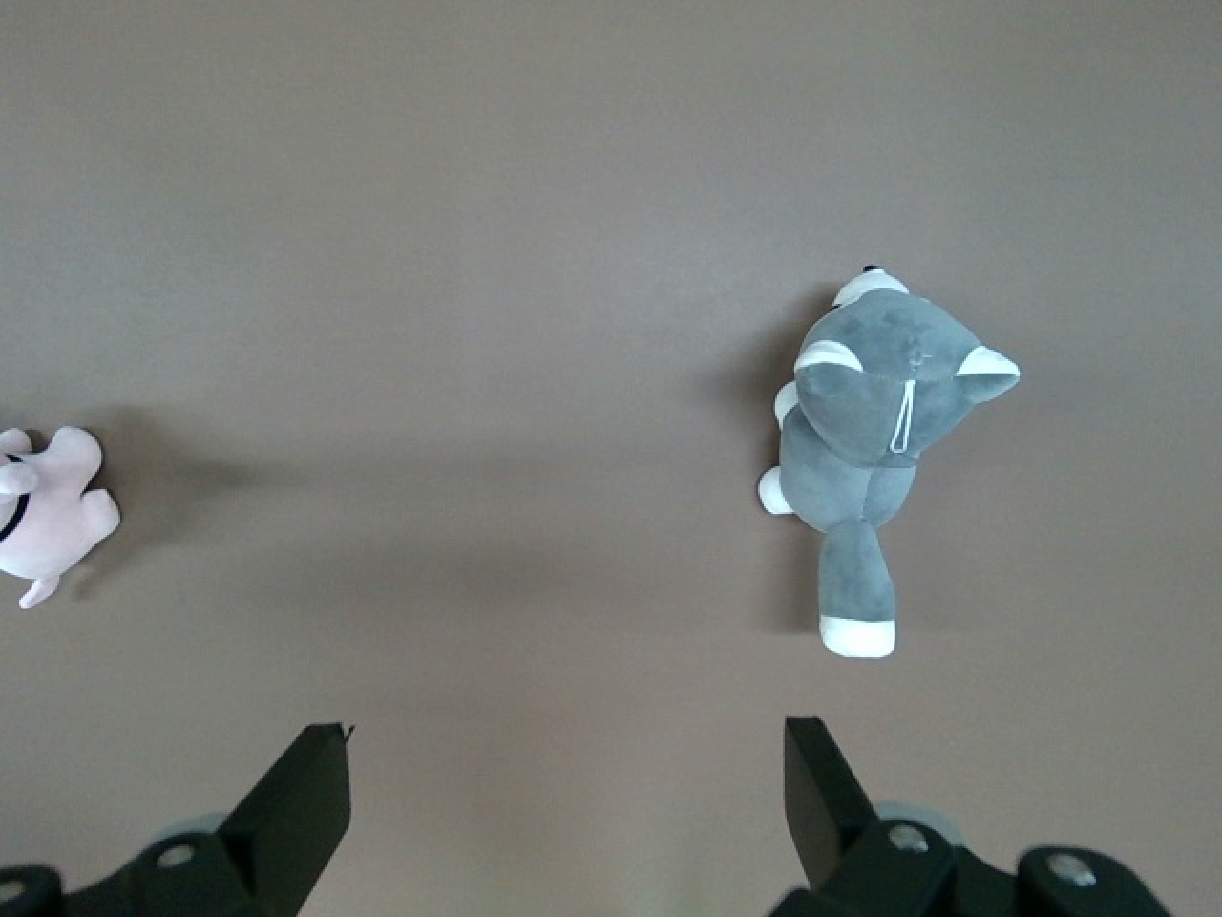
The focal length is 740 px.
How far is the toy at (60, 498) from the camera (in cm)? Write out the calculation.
Physical size ~ 11.7 cm
Endpoints: (60, 430), (60, 575)
Size in the image = 575 - 430 = 145 px
Distance from the camera = focal length * physical size / size in the image = 740 * 11.7 / 145 = 59.7 cm
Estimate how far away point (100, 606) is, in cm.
63.5
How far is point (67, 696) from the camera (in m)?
0.65
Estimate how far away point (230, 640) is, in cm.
63.8
